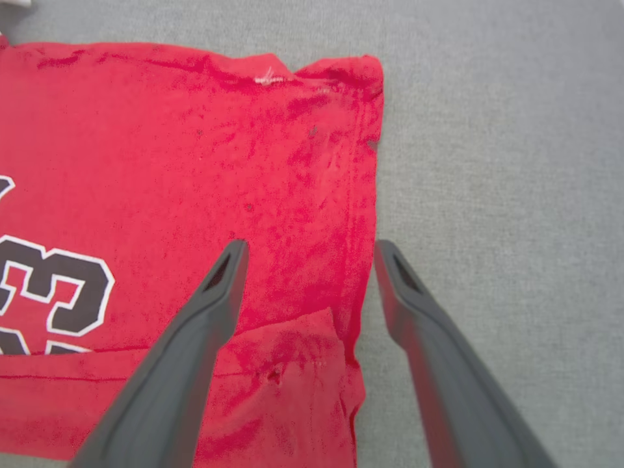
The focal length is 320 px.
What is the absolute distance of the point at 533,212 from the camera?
200 millimetres

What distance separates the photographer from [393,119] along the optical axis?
0.21 m

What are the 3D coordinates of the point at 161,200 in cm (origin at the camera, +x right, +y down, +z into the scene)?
(-9.0, -2.0, 18.7)

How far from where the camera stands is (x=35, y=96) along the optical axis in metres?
0.21

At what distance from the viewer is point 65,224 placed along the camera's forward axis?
0.598 ft

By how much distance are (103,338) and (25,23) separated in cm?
26.1

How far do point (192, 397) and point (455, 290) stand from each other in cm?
16.0

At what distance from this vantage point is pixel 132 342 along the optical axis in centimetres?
17.0

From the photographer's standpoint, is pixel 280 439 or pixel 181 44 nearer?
pixel 280 439

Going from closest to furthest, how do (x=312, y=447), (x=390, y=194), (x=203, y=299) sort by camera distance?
(x=203, y=299)
(x=312, y=447)
(x=390, y=194)

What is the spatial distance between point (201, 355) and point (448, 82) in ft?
0.79

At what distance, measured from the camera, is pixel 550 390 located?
17.4 cm

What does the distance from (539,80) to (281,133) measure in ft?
0.65

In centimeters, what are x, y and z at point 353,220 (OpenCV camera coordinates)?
(2.5, -0.8, 19.0)

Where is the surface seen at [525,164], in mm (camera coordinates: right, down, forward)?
(141, -46, 210)

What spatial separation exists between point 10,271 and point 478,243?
0.28m

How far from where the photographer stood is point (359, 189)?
0.20 metres

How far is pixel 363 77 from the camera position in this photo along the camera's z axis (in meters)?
0.20

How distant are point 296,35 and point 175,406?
0.25 m

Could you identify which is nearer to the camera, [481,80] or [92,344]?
[92,344]

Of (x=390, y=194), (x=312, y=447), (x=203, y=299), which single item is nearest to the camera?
(x=203, y=299)

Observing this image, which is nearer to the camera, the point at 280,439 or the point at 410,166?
the point at 280,439

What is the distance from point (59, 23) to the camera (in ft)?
0.77
